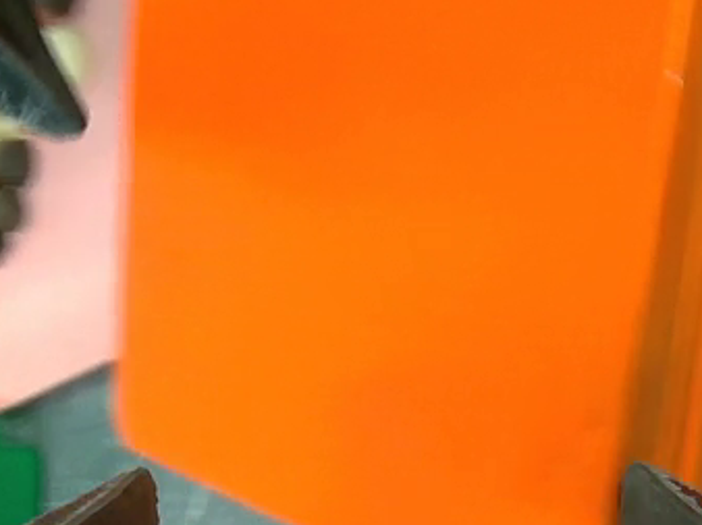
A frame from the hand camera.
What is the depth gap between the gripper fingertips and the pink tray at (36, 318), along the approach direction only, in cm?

23.8 centimeters

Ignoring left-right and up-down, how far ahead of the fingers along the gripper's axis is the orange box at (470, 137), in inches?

3.0 inches

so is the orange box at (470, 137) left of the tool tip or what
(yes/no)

no

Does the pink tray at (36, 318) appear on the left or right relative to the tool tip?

left

